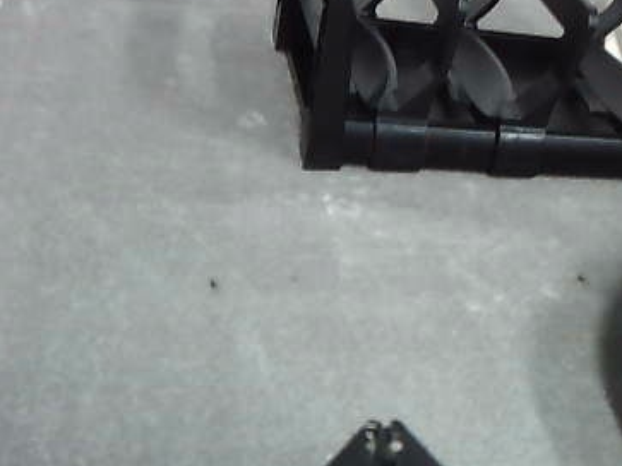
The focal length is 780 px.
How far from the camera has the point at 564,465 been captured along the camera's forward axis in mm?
229

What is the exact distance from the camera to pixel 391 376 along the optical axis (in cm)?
24.7

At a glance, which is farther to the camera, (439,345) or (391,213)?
(391,213)

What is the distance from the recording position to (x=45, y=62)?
1.169 ft

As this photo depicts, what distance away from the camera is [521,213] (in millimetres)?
330

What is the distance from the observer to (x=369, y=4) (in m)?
0.398

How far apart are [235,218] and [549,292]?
0.123m

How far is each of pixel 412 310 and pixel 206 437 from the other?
89 mm

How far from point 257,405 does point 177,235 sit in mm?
79

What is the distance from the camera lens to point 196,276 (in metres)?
0.269

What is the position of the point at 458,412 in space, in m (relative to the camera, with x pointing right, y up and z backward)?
(0.046, -0.056, -0.239)

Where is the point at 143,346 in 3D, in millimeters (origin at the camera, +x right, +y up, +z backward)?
(-51, -35, -241)

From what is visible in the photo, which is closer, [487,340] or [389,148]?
[487,340]

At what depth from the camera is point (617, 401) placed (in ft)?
0.830

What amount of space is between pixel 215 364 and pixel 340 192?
107 millimetres

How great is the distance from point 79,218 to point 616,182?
0.241 m

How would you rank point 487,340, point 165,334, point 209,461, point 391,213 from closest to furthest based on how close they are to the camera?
point 209,461 → point 165,334 → point 487,340 → point 391,213

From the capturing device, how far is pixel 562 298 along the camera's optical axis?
0.290 meters

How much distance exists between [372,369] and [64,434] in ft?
0.305

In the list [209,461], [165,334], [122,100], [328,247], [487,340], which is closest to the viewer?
[209,461]

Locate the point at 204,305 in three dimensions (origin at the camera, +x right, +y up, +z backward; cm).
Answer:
(-3.5, -2.4, -25.9)

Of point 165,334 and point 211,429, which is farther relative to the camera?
point 165,334

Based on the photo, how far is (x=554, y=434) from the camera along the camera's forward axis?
0.238 meters
